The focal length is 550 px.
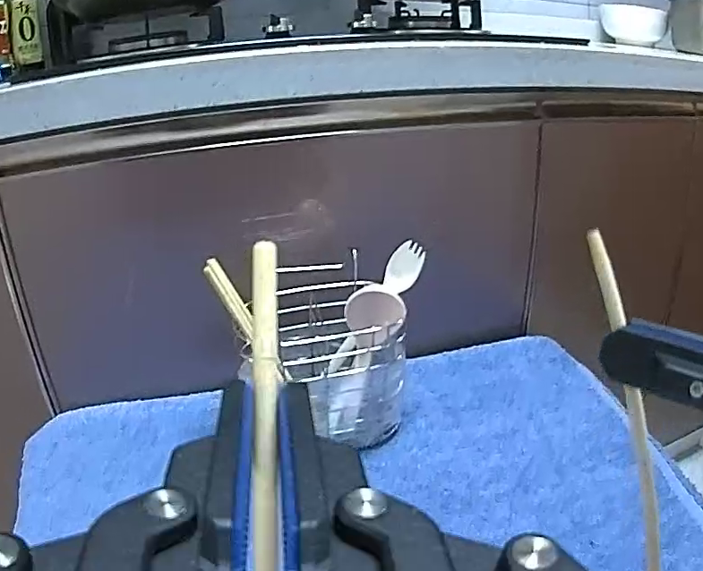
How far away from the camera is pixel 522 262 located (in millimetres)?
629

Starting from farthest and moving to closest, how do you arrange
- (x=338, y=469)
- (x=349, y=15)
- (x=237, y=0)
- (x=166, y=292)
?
(x=349, y=15) → (x=237, y=0) → (x=166, y=292) → (x=338, y=469)

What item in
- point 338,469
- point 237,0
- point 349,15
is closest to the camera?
point 338,469

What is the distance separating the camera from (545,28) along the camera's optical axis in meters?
1.104

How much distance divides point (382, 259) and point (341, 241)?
2.02 inches

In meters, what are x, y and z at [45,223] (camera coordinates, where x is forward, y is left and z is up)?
(0.448, 0.281, 0.055)

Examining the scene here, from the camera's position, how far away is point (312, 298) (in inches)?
21.97

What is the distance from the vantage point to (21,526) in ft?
1.251

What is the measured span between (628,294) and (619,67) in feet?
1.051

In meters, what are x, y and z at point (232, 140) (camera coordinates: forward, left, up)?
(0.469, 0.104, 0.130)

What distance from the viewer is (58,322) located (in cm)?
49.4

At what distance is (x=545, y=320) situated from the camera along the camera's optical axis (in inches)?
26.86

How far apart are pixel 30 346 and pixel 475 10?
79.9 centimetres

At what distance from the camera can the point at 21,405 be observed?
0.520 meters

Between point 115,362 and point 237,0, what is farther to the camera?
point 237,0

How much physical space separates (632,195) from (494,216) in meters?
0.222

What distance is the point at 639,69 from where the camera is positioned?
55.6cm

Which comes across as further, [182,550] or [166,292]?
[166,292]

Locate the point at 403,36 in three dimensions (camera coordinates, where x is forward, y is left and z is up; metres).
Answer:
(0.499, -0.057, 0.242)

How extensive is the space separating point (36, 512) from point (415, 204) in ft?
1.539

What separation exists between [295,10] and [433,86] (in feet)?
1.944

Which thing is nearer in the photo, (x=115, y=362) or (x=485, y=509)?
(x=485, y=509)

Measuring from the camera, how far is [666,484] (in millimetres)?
419
